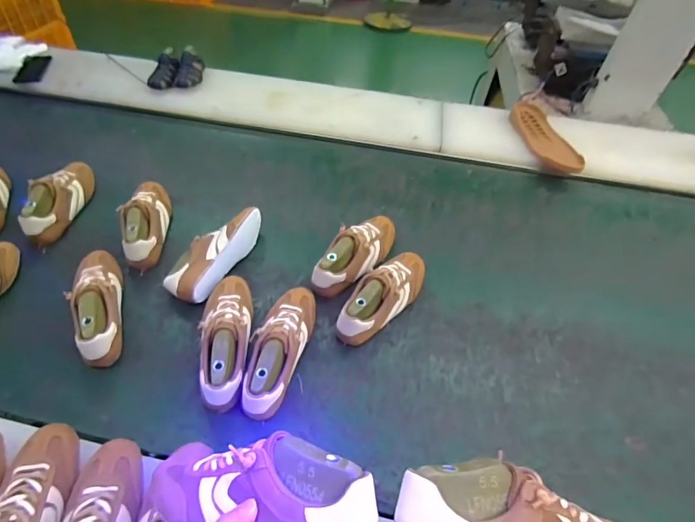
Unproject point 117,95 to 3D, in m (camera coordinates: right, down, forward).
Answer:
(-0.695, -0.499, 1.188)

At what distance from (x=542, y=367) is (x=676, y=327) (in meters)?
0.290

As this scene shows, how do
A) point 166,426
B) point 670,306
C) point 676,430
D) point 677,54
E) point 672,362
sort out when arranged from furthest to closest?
point 677,54
point 670,306
point 672,362
point 676,430
point 166,426

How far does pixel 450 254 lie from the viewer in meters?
0.894

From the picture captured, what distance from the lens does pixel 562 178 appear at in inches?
44.20

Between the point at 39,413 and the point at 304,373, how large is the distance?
1.321 feet

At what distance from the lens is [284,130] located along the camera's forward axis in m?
1.139

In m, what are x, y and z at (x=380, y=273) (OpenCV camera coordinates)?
(0.056, 0.022, 0.731)

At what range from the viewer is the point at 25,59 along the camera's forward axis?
120.5cm

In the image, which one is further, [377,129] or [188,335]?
[377,129]

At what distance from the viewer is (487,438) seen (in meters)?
0.632

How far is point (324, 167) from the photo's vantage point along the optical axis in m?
1.053

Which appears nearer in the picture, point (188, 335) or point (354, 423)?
point (354, 423)

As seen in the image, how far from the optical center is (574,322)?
2.628 ft

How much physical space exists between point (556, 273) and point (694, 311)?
24.6 centimetres

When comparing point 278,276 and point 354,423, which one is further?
point 278,276

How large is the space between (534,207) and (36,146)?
4.228 feet

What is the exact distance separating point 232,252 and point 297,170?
1.151ft

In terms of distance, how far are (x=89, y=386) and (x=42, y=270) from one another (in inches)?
11.33

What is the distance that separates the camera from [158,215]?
2.693ft

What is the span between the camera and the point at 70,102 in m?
1.201

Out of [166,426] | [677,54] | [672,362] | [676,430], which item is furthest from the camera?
[677,54]

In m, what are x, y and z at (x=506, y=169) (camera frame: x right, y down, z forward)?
(0.415, -0.239, 1.108)
